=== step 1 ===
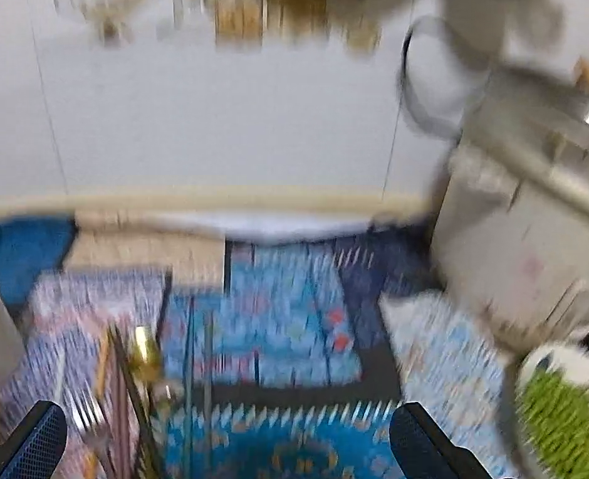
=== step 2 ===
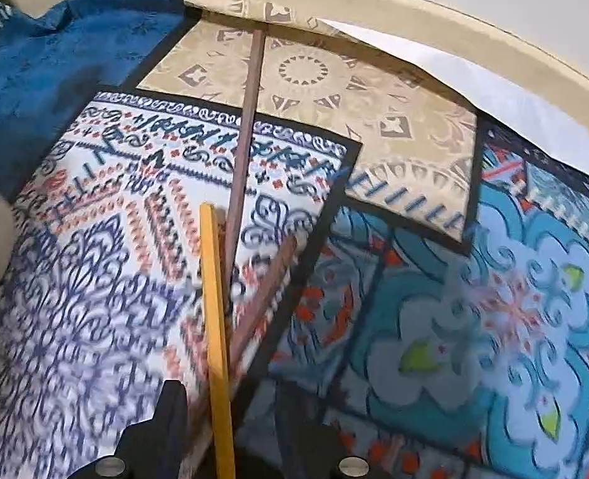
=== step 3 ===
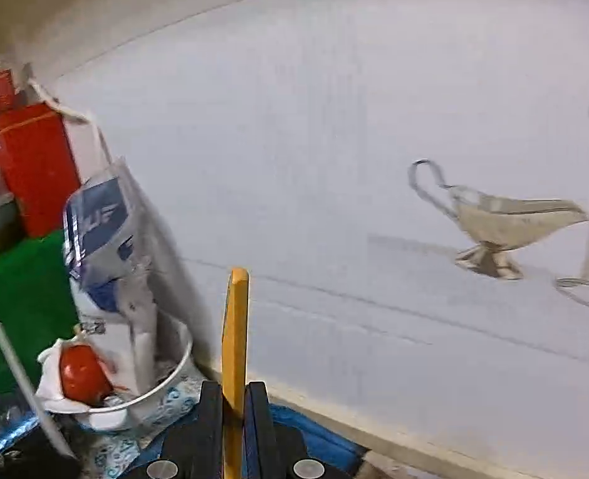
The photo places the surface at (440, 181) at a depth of 0.264 m.
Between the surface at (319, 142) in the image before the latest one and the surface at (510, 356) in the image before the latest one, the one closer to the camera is the surface at (510, 356) in the image before the latest one.
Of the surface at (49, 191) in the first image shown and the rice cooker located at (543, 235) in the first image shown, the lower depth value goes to the rice cooker located at (543, 235) in the first image shown.
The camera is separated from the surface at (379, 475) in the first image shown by 0.263 m.
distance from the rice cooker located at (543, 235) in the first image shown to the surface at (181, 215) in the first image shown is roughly 0.418 m
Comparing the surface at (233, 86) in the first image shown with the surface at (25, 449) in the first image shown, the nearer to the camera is the surface at (25, 449) in the first image shown.
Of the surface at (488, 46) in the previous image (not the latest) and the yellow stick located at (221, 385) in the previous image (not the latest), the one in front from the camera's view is the yellow stick located at (221, 385) in the previous image (not the latest).
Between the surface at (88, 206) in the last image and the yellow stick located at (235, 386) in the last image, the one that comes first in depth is the yellow stick located at (235, 386) in the last image.
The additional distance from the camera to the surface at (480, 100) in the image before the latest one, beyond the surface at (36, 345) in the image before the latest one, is 0.061 m.
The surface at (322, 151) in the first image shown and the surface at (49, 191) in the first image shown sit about 0.381 m from each other.
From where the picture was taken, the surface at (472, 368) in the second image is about 0.145 m away.
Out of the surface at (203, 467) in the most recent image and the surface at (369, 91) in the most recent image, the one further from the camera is the surface at (369, 91) in the most recent image.
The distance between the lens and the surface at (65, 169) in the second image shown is 0.194 m.
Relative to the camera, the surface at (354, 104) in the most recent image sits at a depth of 0.273 m.
